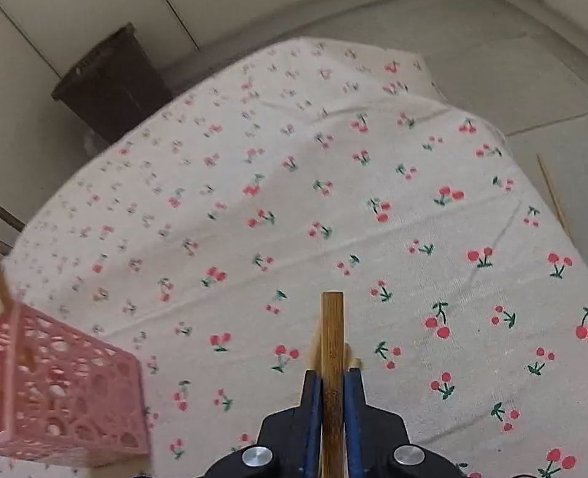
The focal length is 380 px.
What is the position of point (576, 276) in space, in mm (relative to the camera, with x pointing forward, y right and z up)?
(149, 139, -14)

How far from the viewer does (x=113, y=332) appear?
0.833ft

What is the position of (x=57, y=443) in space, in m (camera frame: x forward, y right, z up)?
(0.136, -0.118, -0.092)

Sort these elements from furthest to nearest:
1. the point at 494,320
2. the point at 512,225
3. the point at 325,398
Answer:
the point at 512,225
the point at 494,320
the point at 325,398

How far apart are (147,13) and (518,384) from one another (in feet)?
3.680

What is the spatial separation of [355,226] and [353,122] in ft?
0.290

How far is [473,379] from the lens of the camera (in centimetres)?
14.7

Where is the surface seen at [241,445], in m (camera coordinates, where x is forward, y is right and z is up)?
(0.172, -0.029, -0.104)

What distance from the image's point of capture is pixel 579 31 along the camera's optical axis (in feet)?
1.730

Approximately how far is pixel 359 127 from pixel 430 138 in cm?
5.1

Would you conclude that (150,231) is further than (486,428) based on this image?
Yes

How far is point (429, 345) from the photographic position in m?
0.164

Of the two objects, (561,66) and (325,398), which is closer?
(325,398)

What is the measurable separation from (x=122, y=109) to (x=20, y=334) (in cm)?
79.5

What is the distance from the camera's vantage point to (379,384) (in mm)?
164

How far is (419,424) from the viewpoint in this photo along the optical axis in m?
0.146

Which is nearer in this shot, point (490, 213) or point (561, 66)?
point (490, 213)

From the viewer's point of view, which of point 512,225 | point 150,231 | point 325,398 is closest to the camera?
point 325,398

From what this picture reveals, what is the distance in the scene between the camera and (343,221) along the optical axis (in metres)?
0.222

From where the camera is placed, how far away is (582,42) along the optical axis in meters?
0.543

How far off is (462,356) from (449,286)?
0.037m

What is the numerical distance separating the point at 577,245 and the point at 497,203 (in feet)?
1.065

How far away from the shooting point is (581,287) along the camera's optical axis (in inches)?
5.73
